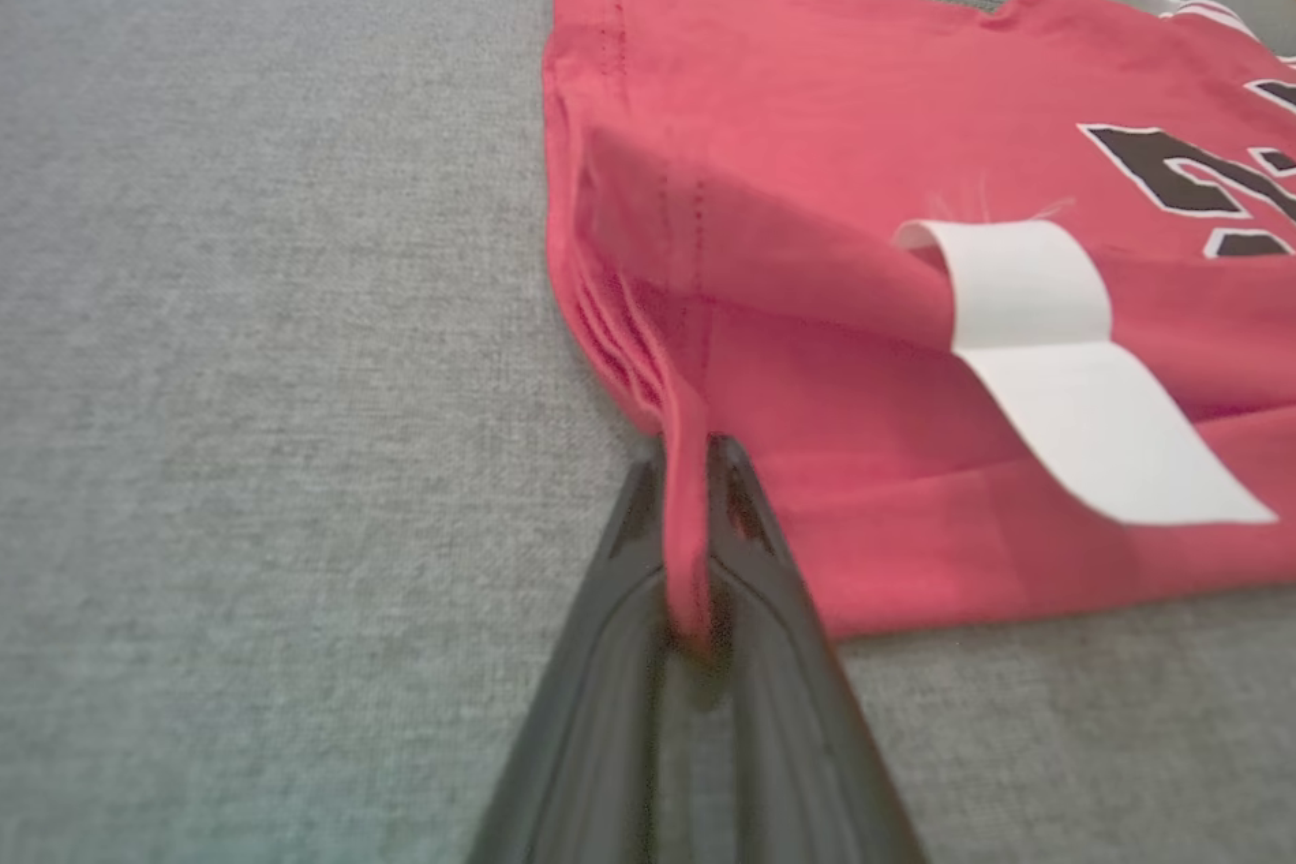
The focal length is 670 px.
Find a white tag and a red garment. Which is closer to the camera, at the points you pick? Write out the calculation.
White tag: at (1092, 411), depth ≈ 9.0 cm
Red garment: at (782, 118), depth ≈ 16.3 cm
Depths: 9.0 < 16.3
Answer: white tag
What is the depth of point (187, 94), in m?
0.142
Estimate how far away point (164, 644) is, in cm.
7.6
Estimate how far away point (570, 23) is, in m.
0.163
